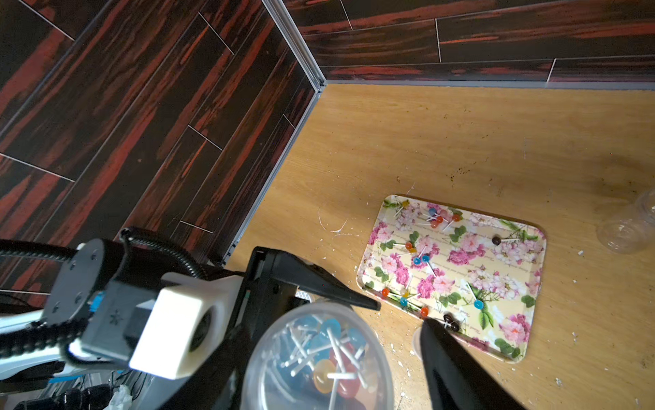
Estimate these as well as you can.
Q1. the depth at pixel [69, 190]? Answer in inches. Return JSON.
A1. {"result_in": 19}

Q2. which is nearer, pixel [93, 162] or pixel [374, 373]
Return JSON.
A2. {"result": "pixel [374, 373]"}

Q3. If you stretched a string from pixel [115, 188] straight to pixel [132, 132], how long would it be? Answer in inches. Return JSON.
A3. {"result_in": 5}

